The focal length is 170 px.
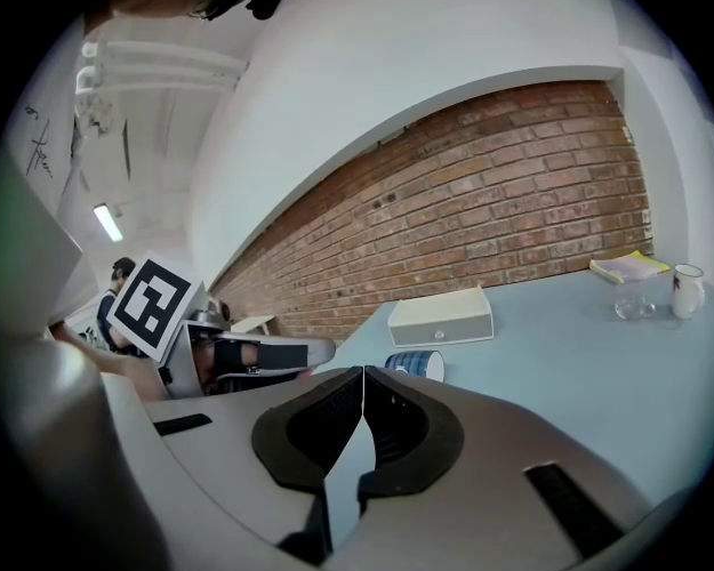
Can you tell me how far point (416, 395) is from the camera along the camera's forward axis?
68 mm

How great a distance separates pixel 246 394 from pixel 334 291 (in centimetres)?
92.5

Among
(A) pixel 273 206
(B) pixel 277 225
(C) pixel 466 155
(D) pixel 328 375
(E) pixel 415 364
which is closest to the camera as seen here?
(D) pixel 328 375

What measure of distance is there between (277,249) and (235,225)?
17.23 inches

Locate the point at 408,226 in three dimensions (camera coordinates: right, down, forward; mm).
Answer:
(202, -232, 644)

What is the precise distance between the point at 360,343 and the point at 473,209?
0.591m

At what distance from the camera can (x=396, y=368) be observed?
27.5 centimetres

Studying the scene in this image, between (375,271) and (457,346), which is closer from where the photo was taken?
(457,346)

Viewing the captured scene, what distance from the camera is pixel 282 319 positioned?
4.816 ft

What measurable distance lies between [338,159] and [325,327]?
0.972 meters

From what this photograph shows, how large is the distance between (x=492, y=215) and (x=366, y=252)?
53.2cm

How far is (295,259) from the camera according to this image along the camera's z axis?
109.2cm

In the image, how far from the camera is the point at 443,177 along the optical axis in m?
0.512

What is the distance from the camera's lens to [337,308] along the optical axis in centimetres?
101.6

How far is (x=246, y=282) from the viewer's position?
5.590ft

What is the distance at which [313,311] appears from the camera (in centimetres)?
115.8

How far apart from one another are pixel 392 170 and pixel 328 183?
0.331 meters

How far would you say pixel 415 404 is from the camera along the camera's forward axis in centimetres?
6.2

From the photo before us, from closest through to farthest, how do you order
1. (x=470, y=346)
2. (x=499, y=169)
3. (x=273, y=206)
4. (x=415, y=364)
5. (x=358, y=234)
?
(x=415, y=364) < (x=470, y=346) < (x=499, y=169) < (x=358, y=234) < (x=273, y=206)

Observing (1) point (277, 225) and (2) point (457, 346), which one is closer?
(2) point (457, 346)

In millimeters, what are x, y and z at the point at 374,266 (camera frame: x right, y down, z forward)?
(79, -87, 788)

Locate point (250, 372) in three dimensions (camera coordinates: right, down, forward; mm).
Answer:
(-80, 66, 111)

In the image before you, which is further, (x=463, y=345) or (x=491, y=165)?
(x=491, y=165)
